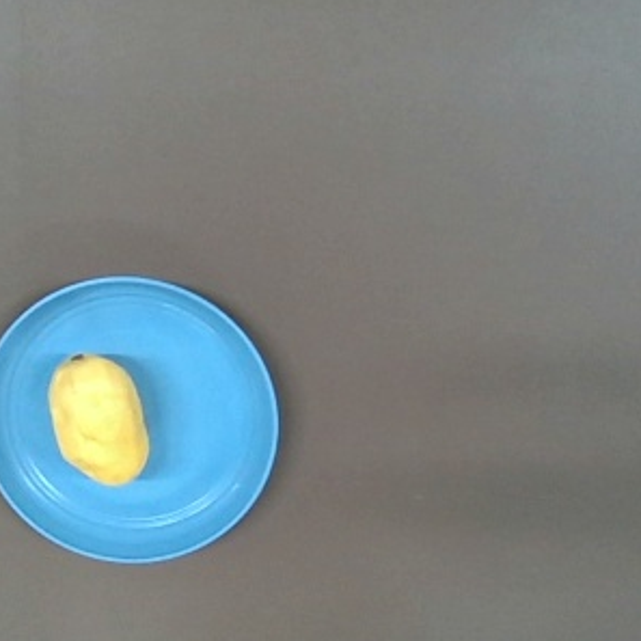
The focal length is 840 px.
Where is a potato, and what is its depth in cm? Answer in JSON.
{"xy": [98, 419], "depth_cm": 51.2}
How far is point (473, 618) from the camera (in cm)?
60.4
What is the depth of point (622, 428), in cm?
56.2
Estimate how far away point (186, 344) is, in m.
0.55
